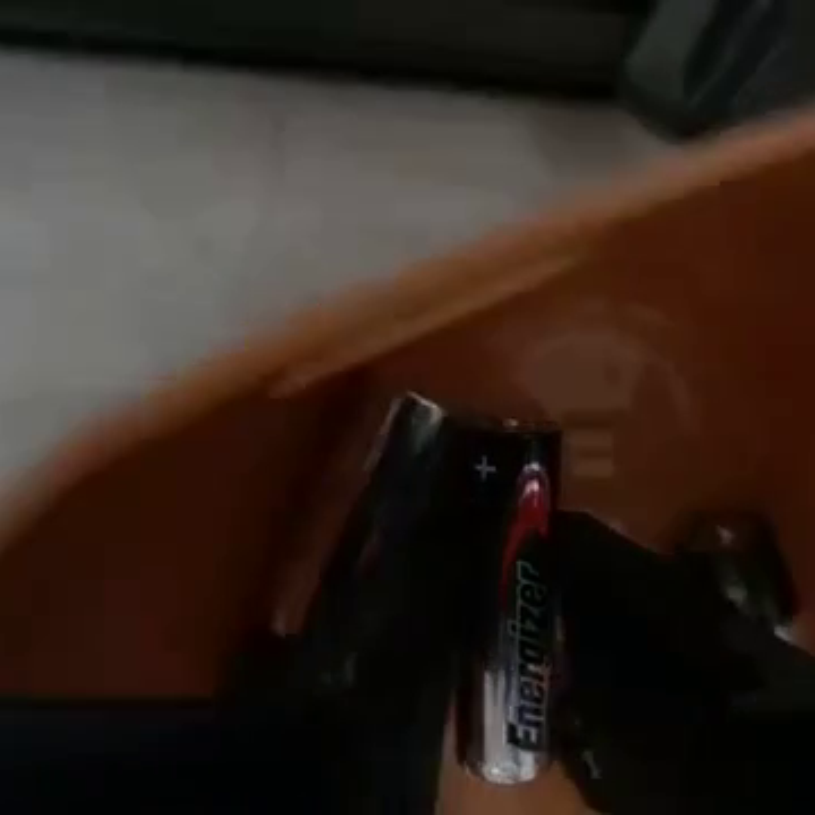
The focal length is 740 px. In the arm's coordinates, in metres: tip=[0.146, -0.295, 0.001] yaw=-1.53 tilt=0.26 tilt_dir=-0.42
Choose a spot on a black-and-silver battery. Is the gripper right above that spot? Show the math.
Black-and-silver battery: at (512, 451)
Spot straight below the gripper: (506, 535)
Gap right in the picture ≈ -0.002 m
Gap up in the picture ≈ 0.016 m
Picture right, in the arm's axes = (cos(yaw), sin(yaw)) = (cos(-1.53), sin(-1.53)) = (0.041, -0.999)
Picture up, in the arm's axes = (-sin(yaw), cos(yaw)) = (0.999, 0.041)
Move = gap right · picture right + gap up · picture up = -0.002 · (0.041, -0.999) + 0.016 · (0.999, 0.041) = (0.016, 0.003) m
Goal = tip + move = (0.146, -0.295) + (0.016, 0.003) = (0.162, -0.292) m
Distance to move = √(0.016² + 0.003²) = 0.016 m
Lined up (within 0.02 m)? 0.016 < 0.02, so yes
